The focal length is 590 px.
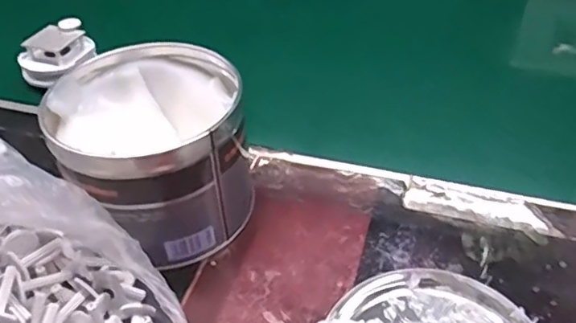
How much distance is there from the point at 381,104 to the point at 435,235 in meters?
0.740

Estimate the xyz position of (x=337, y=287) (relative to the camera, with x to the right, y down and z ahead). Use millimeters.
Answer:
(32, 82, 381)

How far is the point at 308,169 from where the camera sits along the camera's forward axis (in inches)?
18.51

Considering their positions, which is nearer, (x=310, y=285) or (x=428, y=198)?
(x=310, y=285)

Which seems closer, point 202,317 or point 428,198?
point 202,317

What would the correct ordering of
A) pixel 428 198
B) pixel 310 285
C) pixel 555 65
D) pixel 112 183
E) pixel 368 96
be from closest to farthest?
pixel 112 183
pixel 310 285
pixel 428 198
pixel 555 65
pixel 368 96

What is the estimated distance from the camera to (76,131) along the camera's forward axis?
0.405 metres

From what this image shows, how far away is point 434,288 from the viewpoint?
14.76 inches

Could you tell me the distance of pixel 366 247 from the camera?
40.6 cm

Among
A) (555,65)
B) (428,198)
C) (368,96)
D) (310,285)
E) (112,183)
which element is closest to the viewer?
(112,183)

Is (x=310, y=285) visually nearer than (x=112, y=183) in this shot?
No

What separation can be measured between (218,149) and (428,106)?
811 millimetres

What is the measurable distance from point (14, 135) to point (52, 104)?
170 mm

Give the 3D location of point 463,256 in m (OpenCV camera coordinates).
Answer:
(0.119, 0.064, 0.396)

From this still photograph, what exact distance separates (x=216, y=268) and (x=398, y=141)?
797mm

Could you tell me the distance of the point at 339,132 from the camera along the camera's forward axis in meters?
1.179

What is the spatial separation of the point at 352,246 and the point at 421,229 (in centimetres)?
5.2

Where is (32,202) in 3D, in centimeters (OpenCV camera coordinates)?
(-13.8, 2.2, 31.6)

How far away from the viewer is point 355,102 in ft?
3.737

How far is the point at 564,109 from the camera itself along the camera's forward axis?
0.988 meters

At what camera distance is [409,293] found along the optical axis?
37.2cm

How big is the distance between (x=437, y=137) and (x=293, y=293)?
0.796 m

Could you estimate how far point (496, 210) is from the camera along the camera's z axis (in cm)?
42.9
